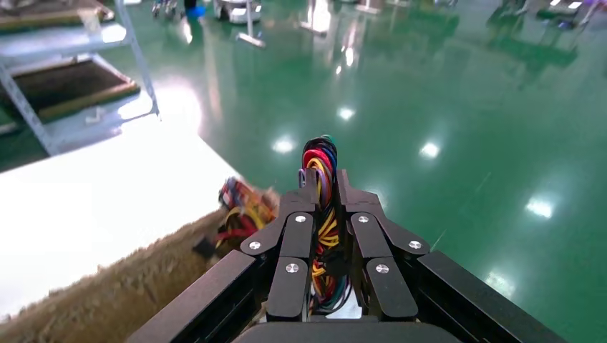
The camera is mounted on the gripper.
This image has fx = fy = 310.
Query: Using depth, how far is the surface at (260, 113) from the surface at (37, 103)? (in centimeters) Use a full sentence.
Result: Measured in 3D, the distance from the surface at (260, 113) to the surface at (37, 103) is 126 cm.
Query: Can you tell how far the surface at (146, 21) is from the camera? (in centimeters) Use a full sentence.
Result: Along the camera's viewing axis, the surface at (146, 21) is 393 cm out.
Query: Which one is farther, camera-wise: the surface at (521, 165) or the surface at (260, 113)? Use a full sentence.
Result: Of the surface at (521, 165) and the surface at (260, 113), the one sitting further away is the surface at (260, 113).
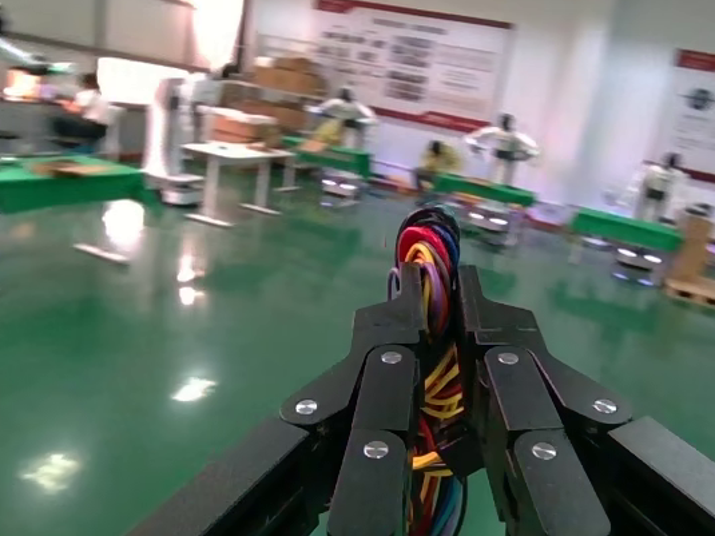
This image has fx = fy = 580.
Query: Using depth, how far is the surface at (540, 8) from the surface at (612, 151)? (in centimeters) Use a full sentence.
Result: Measured in 3D, the distance from the surface at (540, 8) to the surface at (612, 151) is 191 cm.
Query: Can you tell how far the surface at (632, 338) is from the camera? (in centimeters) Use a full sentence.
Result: Along the camera's viewing axis, the surface at (632, 338) is 422 cm out.
